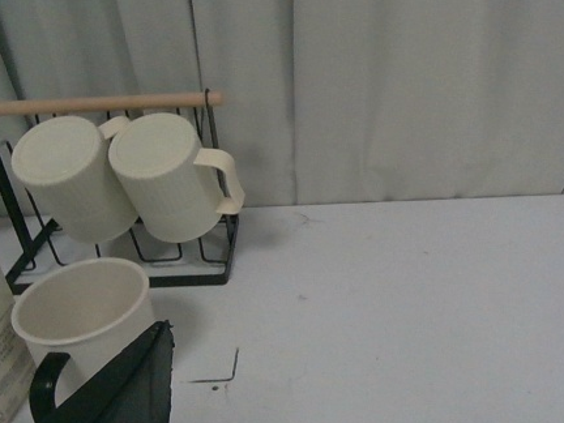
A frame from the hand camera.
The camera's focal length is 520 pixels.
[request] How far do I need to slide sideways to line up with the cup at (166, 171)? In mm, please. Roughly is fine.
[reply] 134mm to the left
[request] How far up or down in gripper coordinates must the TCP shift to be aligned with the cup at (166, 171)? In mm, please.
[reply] 115mm down
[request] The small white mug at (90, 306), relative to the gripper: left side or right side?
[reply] left
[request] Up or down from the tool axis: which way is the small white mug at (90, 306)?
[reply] down
